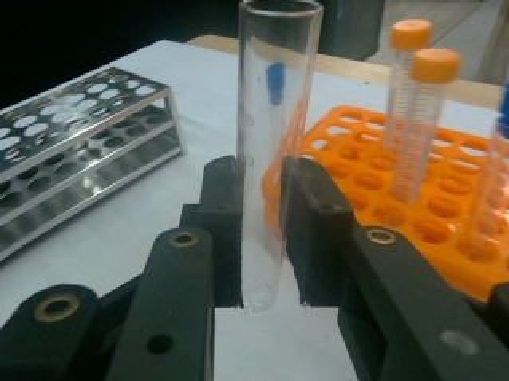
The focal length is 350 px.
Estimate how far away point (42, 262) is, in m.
0.27
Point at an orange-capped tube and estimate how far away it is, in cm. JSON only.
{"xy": [436, 62], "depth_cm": 15.9}
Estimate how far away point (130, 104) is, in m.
0.29
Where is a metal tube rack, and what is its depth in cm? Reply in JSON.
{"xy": [2, 179], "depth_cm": 24.2}
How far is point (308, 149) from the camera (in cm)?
25.7
